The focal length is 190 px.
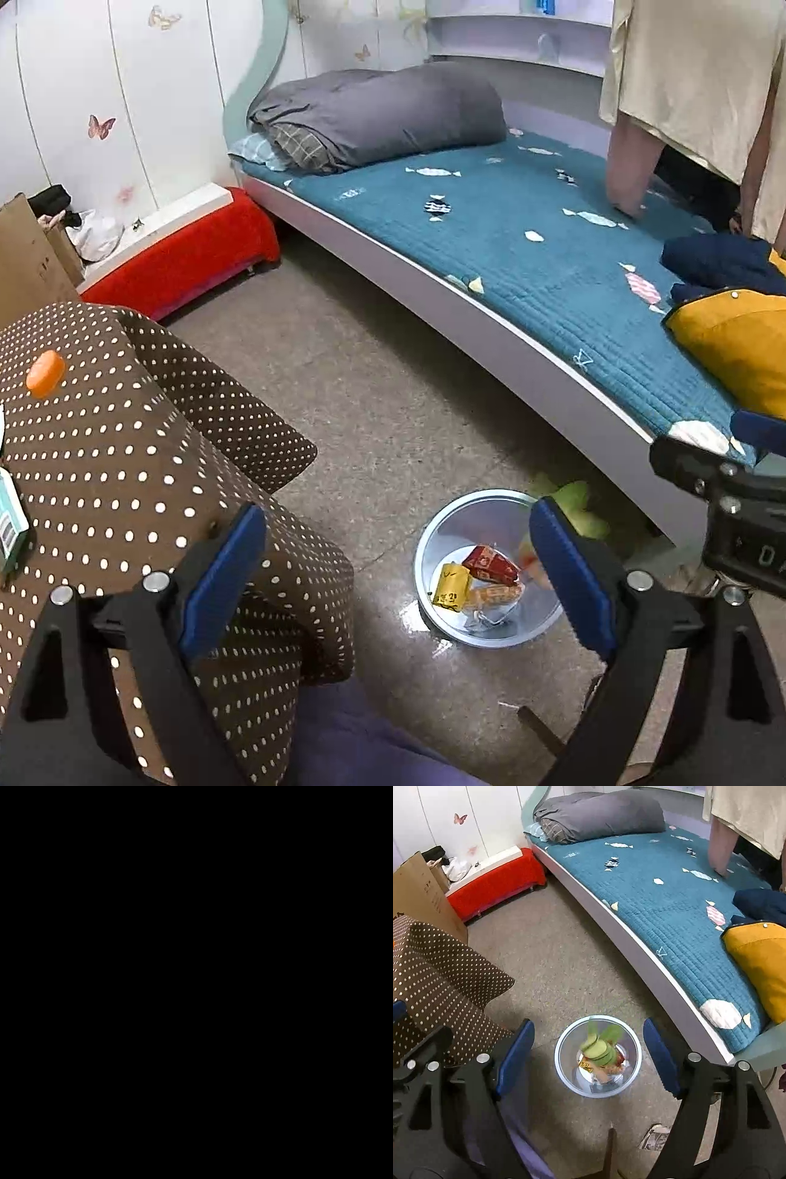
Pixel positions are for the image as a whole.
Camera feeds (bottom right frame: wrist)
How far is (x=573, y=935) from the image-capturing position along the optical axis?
42.27 inches

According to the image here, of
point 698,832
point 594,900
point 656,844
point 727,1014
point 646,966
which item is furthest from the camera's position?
point 698,832

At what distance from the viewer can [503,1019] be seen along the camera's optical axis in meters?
0.85

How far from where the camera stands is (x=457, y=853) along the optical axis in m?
0.98

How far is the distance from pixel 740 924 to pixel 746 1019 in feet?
0.75

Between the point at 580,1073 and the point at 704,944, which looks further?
the point at 580,1073

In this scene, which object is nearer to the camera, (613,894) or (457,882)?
(613,894)

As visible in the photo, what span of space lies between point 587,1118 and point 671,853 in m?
1.31

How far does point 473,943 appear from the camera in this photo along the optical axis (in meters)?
1.17

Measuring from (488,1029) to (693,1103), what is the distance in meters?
0.36

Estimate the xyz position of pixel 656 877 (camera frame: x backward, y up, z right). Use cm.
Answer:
(-61.9, 41.1, 26.7)

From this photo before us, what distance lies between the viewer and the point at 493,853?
1178 mm

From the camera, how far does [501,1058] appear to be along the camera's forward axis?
77mm

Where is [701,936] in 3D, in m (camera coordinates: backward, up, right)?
(-0.440, 0.125, 0.311)

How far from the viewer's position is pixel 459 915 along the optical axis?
1.15 m

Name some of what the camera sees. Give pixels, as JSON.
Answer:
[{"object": "clear round bin", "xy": [562, 1066]}]

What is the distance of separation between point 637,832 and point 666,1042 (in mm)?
1379

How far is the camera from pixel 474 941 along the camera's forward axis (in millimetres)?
1176
